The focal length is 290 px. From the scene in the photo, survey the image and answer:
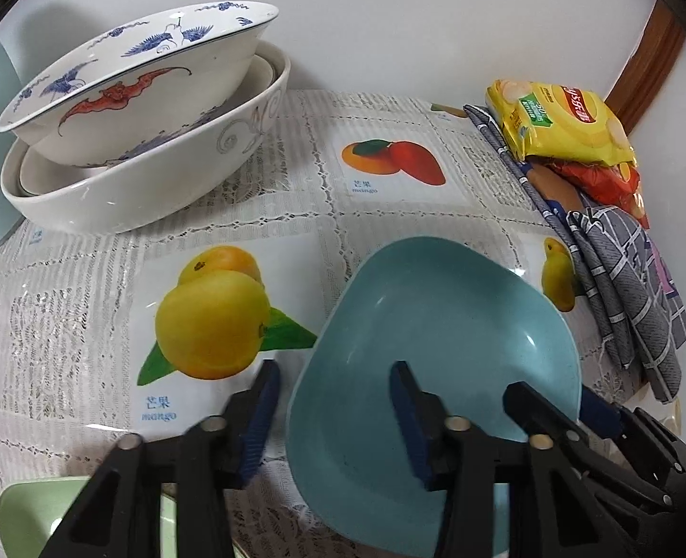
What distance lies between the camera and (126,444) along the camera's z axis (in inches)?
2.22

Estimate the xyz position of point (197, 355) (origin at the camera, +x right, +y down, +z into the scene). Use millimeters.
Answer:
(-63, 33, 113)

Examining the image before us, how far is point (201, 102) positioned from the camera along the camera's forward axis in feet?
0.36

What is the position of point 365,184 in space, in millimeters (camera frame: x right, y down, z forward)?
(15, -62, 187)

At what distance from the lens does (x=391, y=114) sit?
0.25 meters

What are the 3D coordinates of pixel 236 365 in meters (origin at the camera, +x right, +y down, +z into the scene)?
(-0.046, 0.037, 0.117)

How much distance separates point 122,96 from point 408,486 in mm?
198

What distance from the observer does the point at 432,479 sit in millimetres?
60

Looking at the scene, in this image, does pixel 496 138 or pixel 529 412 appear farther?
pixel 496 138

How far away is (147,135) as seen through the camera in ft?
0.32

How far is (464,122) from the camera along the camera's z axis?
0.916ft

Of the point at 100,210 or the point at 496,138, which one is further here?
the point at 496,138

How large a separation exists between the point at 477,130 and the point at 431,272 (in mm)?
243

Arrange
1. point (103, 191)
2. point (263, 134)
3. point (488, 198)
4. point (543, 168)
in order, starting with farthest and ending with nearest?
1. point (543, 168)
2. point (488, 198)
3. point (263, 134)
4. point (103, 191)

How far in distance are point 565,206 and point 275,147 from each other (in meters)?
0.27

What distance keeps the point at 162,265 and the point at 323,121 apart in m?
0.17

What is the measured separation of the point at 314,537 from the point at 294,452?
49mm

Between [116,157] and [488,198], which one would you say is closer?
[116,157]

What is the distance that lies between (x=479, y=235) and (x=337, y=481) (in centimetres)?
17.3

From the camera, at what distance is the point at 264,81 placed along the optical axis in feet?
0.44

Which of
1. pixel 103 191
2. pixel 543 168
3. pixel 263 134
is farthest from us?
pixel 543 168

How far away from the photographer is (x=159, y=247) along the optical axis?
0.453 ft

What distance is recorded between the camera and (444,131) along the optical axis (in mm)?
255
